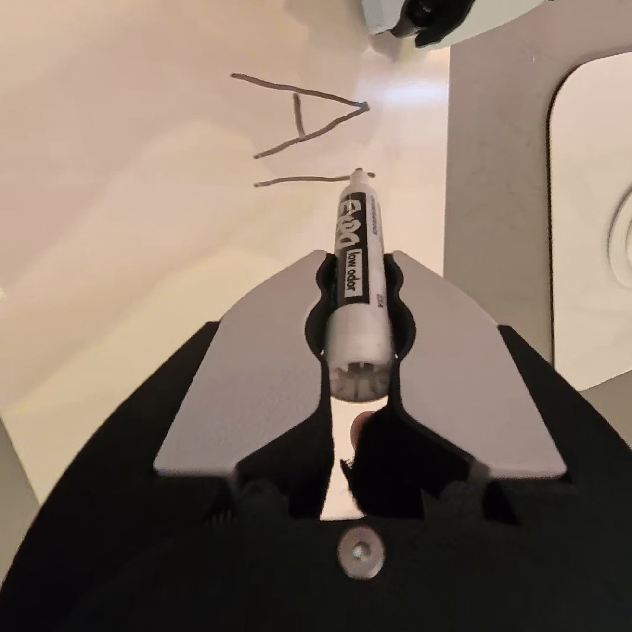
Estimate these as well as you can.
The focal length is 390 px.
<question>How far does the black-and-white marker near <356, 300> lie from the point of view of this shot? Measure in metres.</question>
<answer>It's roughly 0.101 m from the lens.</answer>
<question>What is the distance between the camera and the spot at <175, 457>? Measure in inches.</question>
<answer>2.8 in, roughly.</answer>
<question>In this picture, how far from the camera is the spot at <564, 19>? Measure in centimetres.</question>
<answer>Depth: 17.8 cm.</answer>
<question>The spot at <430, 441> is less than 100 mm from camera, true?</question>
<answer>yes</answer>
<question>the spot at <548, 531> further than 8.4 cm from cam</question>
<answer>no</answer>
